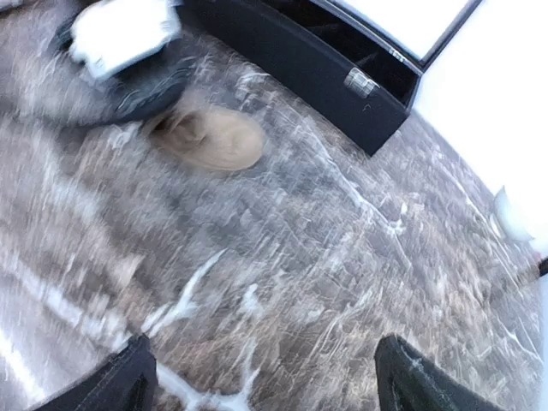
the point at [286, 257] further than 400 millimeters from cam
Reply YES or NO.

NO.

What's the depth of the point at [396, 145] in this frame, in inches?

Approximately 15.2 inches.

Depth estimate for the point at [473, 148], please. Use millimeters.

Close to 500 millimeters.

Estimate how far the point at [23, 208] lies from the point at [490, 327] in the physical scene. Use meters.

About 0.475 meters.

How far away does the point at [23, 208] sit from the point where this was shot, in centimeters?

Around 14.8 centimeters.

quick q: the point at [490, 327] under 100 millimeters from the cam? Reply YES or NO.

NO.

